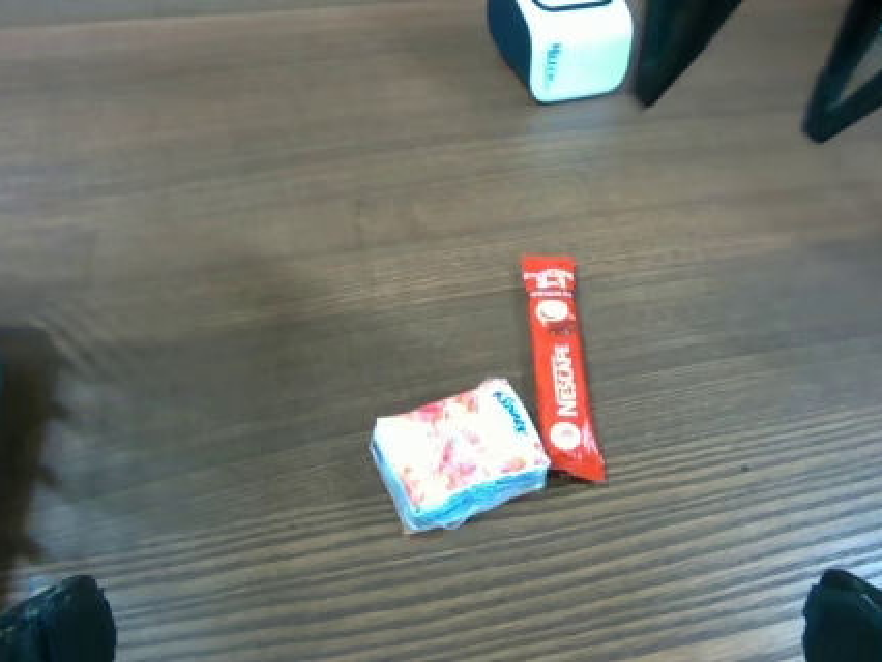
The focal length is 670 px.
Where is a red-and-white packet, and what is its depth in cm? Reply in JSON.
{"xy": [549, 269], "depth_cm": 40.7}
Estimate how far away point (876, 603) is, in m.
0.082
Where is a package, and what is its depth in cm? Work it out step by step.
Position in the image: (456, 452)
Edge pixels: (388, 486), (530, 423)
Apparent span = √((530 - 388)² + (486 - 423)²) = 155 px
Actual span ≈ 7.1 cm
Depth = focal length × actual span / apparent span = 670 × 7.1 / 155 = 30.7 cm
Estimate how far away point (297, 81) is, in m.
0.533
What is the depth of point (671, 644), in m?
0.287
